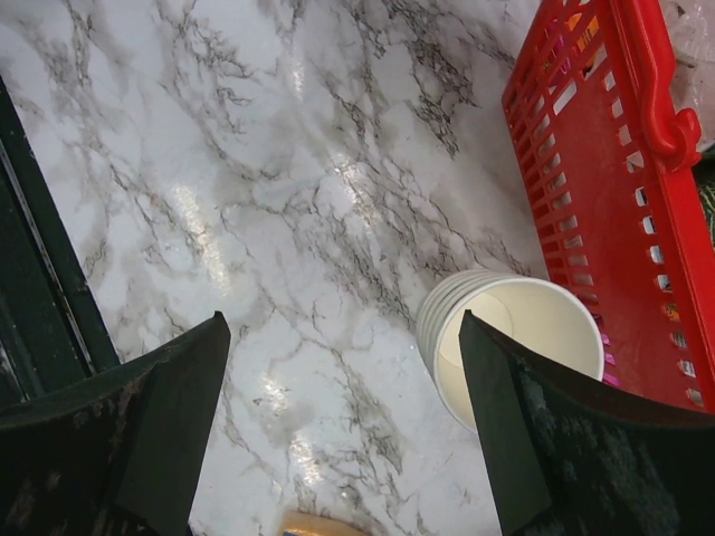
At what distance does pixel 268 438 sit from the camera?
1.383 ft

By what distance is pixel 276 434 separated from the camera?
16.60 inches

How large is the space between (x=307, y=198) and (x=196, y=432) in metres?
0.328

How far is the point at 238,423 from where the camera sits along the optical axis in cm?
42.2

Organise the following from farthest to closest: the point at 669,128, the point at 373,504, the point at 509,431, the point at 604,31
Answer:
the point at 373,504
the point at 604,31
the point at 669,128
the point at 509,431

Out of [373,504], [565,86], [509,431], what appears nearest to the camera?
[509,431]

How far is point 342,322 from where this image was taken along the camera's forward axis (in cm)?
42.4

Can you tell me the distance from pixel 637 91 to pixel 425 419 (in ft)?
1.070

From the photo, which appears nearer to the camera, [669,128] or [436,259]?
[669,128]

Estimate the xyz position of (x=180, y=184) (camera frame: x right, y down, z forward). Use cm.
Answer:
(-17.6, -8.4, 42.8)

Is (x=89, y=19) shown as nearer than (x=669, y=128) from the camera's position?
No

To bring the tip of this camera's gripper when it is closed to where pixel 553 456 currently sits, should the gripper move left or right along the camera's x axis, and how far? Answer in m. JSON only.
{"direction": "right", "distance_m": 0.041}

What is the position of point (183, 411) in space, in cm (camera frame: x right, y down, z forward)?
(-4.5, 3.6, 11.2)

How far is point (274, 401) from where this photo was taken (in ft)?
1.386

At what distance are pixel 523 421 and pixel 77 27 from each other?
53.9 cm

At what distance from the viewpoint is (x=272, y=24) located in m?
0.431

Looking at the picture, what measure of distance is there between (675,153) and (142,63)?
1.497 feet

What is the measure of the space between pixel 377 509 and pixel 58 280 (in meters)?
0.384

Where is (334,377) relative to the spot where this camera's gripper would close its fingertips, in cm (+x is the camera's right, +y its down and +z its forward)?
(-1.9, 8.4, 27.4)

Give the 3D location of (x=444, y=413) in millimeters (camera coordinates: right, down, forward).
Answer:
(80, 138, 421)

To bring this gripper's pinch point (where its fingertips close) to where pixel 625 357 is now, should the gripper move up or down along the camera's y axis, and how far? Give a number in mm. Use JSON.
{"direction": "down", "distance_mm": 39}

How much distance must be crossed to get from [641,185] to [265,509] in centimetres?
41.2

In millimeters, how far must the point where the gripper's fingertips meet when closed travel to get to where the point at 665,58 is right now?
175

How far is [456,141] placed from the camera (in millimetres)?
427

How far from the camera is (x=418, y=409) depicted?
1.383 ft

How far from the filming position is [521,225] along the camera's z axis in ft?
1.393

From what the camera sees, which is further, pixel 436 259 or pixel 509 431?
pixel 436 259
